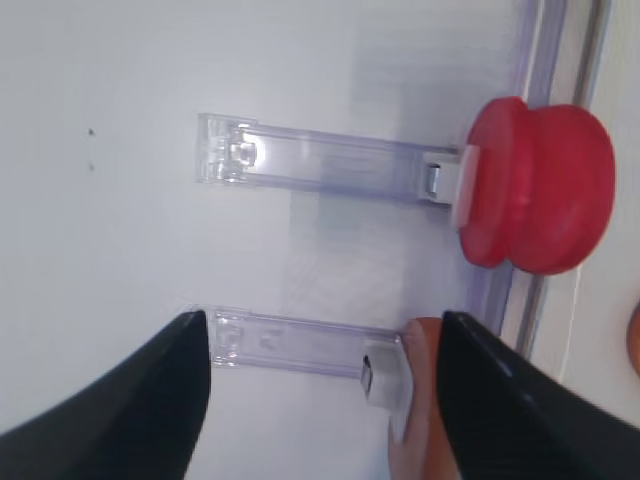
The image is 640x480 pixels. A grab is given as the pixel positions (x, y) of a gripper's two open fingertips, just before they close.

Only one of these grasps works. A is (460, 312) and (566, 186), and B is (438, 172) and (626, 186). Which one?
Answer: B

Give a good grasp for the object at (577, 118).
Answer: [[485, 276], [544, 89]]

